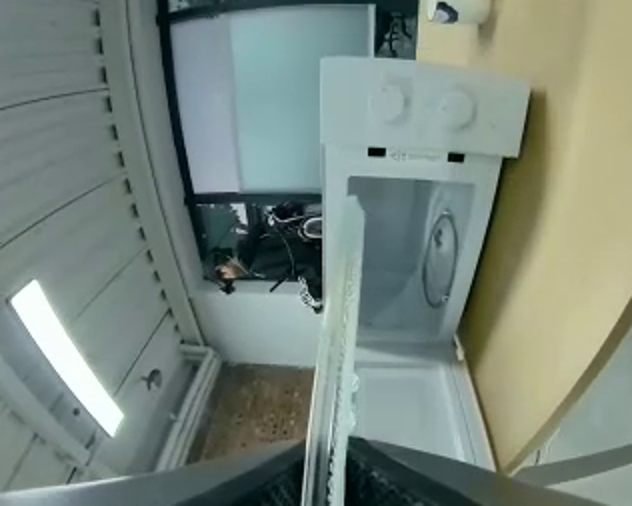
Under 98 cm from the camera, the spot at (309, 99)?
1) Yes
2) No
2
Using depth, how far is the spot at (591, 99) from the spot at (209, 307)?
1) 566.5 cm
2) 332.0 cm
3) 194.5 cm
2
What depth does the camera see the spot at (209, 307) at?
1) 312.9 cm
2) 489.9 cm
1
Compute the depth of the spot at (429, 309) in camera coordinates.
1) 617.6 cm
2) 282.1 cm
3) 58.8 cm
4) 128.8 cm
3
Is the spot at (591, 99) farther from the camera than the spot at (175, 203), or is it the other way around?
1) the spot at (175, 203)
2) the spot at (591, 99)
1
Any idea how far the spot at (175, 203) is from the spot at (429, 309)?
1) 266.2 cm
2) 464.2 cm
1
Tell me how far into the scene the spot at (391, 471) sits, measured from the camera.
1) 14.5 cm
2) 20.5 cm
3) 7.2 cm
4) 10.2 cm
3
What's the z-distance of the spot at (461, 149) from the camera?
1) 32.7 cm
2) 16.8 cm
3) 4.4 cm
4) 8.6 cm
1
